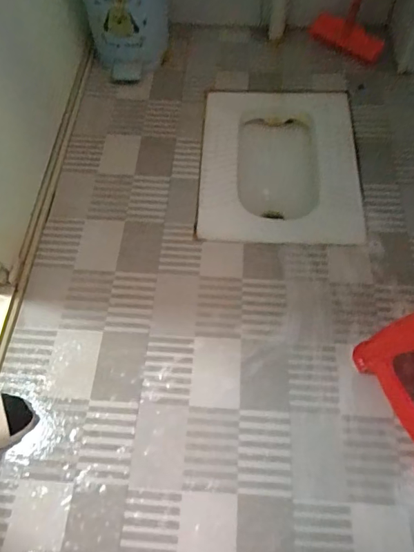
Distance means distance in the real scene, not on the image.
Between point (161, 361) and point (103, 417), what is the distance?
0.512 ft

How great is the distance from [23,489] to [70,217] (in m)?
0.617

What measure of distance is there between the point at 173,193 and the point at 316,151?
467 mm

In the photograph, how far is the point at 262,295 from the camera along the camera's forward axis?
3.198 feet

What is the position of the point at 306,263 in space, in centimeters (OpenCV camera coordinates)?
(23.6, -3.0, 102.0)

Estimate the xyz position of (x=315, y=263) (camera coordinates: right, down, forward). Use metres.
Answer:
(0.259, -0.030, 1.018)

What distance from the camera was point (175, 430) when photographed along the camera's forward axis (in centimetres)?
82.8

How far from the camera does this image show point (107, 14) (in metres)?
1.182

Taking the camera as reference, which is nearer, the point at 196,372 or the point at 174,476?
the point at 174,476

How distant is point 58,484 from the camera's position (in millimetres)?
782

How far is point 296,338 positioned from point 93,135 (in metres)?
0.788

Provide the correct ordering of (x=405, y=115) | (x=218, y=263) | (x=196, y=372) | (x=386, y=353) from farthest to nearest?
1. (x=405, y=115)
2. (x=218, y=263)
3. (x=196, y=372)
4. (x=386, y=353)

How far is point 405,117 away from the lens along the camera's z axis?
1.228 m

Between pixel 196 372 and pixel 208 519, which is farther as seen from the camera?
pixel 196 372

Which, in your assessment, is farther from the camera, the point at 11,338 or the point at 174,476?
the point at 11,338

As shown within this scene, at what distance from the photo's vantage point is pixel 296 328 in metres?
0.929

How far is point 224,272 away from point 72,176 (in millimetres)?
505

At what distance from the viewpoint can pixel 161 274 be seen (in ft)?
3.304

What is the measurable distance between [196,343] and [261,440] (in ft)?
0.763

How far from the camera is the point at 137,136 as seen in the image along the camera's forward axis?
124.1cm

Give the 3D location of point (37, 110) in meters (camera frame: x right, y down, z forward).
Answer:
(-0.399, -0.391, 1.008)

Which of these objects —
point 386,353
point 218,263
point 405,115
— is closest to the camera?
point 386,353

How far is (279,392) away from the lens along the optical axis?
865mm
